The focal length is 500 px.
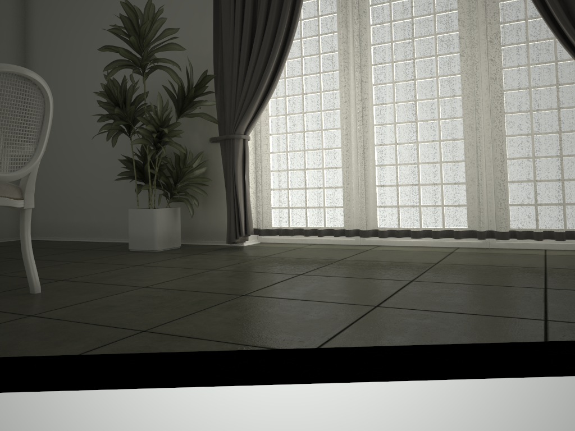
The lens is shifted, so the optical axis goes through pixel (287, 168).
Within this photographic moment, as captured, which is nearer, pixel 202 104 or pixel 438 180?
pixel 438 180

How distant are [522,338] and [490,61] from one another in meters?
2.41

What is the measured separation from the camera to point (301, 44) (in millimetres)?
4082

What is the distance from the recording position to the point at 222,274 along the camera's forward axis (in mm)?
2829

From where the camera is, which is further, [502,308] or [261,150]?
[261,150]

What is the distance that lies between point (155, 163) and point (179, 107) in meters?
0.58

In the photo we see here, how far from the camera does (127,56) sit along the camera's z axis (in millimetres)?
3878

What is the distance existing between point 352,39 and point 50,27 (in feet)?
12.2

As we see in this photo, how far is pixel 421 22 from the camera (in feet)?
12.1

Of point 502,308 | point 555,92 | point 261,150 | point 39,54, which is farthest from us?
point 39,54

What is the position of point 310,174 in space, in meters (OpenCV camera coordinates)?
(0.18, 0.05, 4.03)

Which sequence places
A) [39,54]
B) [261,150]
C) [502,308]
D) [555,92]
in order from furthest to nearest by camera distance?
1. [39,54]
2. [261,150]
3. [555,92]
4. [502,308]

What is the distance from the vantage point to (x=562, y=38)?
3070 millimetres

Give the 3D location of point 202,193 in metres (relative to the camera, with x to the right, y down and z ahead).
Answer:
(-0.74, 0.22, 4.33)

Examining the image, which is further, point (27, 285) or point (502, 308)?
point (27, 285)

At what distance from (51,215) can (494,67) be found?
15.6 ft

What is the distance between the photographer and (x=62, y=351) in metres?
1.48

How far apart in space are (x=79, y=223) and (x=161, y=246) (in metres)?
1.71

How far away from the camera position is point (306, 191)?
13.1ft

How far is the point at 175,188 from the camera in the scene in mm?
4286

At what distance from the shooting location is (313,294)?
218 centimetres

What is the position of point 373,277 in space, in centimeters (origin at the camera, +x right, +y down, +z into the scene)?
(45, 57, 258)

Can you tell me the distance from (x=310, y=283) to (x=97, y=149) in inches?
141
